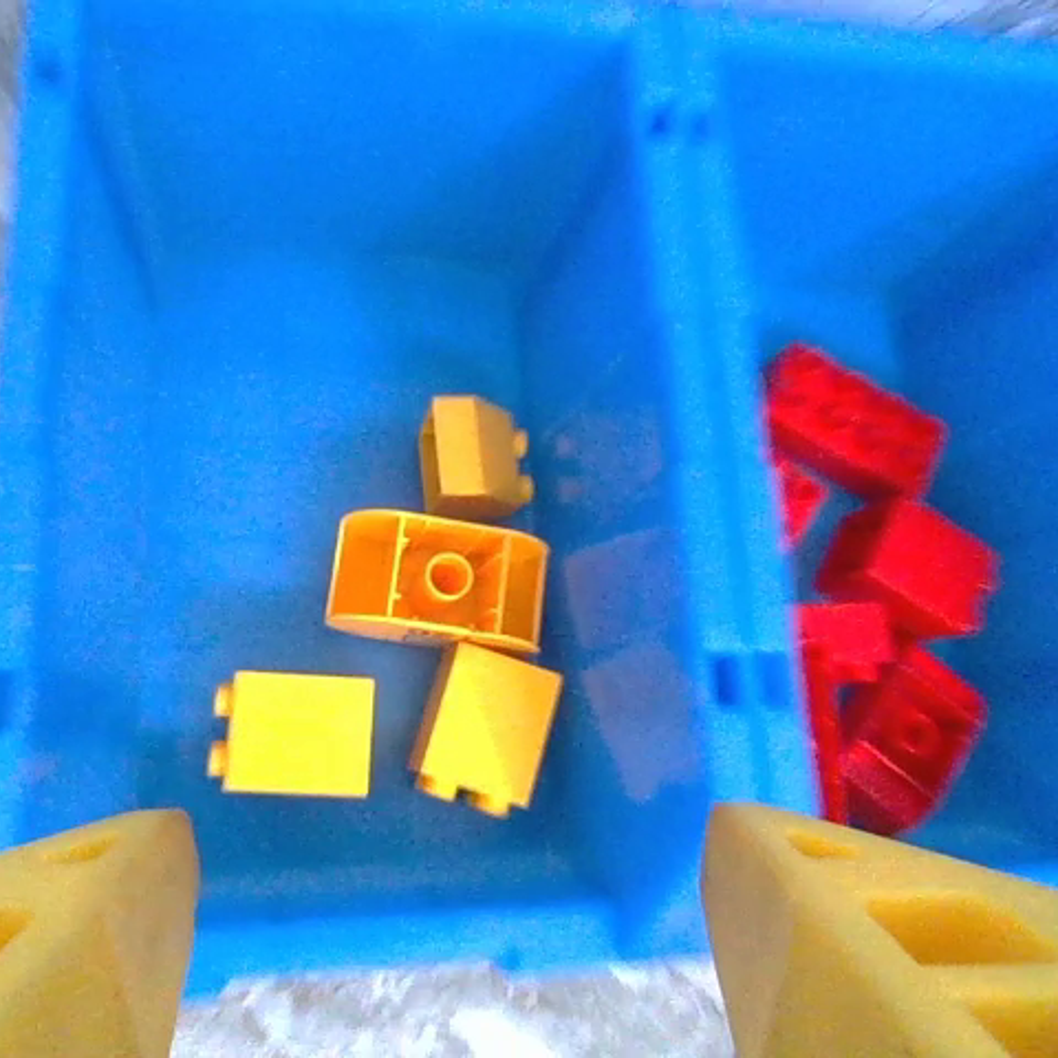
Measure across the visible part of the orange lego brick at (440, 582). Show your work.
Actual size: about 6.1 cm
Edges: (335, 565), (540, 599)
Size in pixels = sqrt((540 - 335)^2 + (599 - 565)^2) = 208 px
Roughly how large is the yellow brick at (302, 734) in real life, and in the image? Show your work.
Actual size: about 3.8 cm
Edges: (227, 731), (368, 738)
Size in pixels = sqrt((368 - 227)^2 + (738 - 731)^2) = 141 px
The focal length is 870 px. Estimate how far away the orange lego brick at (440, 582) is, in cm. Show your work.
Depth = focal length * actual size / size in pixels = 870 * 6.1 / 208 = 25.5 cm
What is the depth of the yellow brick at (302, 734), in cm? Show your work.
Depth = focal length * actual size / size in pixels = 870 * 3.8 / 141 = 23.4 cm
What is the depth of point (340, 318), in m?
0.301
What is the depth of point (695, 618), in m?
0.179
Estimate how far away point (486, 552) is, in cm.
25.4
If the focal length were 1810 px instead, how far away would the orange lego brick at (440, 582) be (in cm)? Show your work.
Depth = focal length * actual size / size in pixels = 1810 * 6.1 / 208 = 53.1 cm
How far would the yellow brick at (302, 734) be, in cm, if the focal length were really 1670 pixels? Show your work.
Depth = focal length * actual size / size in pixels = 1670 * 3.8 / 141 = 45.0 cm
